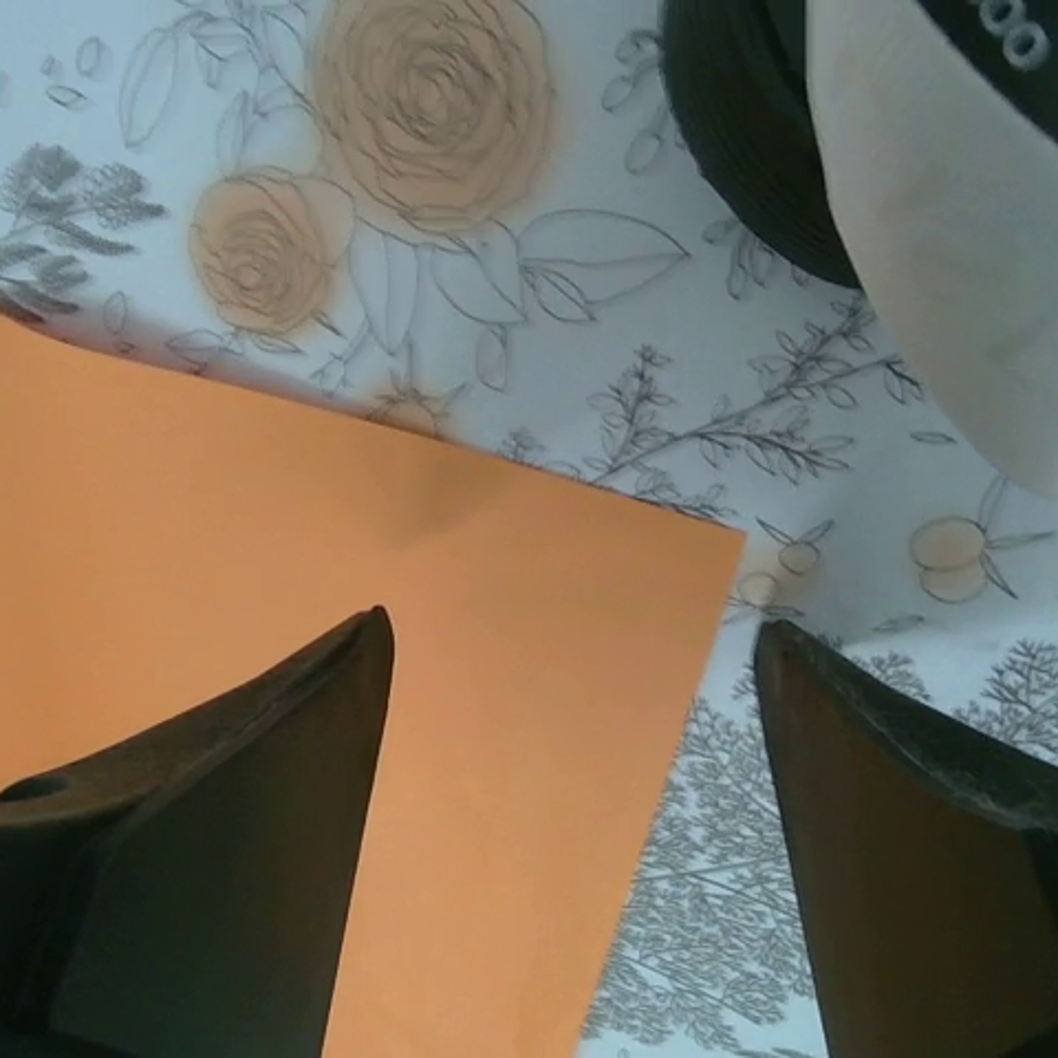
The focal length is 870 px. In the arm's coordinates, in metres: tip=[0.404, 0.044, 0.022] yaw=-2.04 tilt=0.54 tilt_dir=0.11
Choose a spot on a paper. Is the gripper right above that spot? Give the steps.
Paper: at (128, 527)
Spot straight below the gripper: (589, 610)
Error right in the image ≈ -0.100 m
Error up in the image ≈ 0.003 m
Image right, in the arm's axes = (cos(yaw), sin(yaw)) = (cos(-2.04), sin(-2.04)) = (-0.452, -0.892)
Image up, in the arm's axes = (-sin(yaw), cos(yaw)) = (0.892, -0.452)
Move = error right × image right + error up × image up = -0.100 × (-0.452, -0.892) + 0.003 × (0.892, -0.452) = (0.048, 0.088) m
Goal = tip + move = (0.404, 0.044) + (0.048, 0.088) = (0.452, 0.132) m
Distance to move = √(0.048² + 0.088²) = 0.100 m
Lined up (within 0.02 m)? 0.100 ≥ 0.02, so no
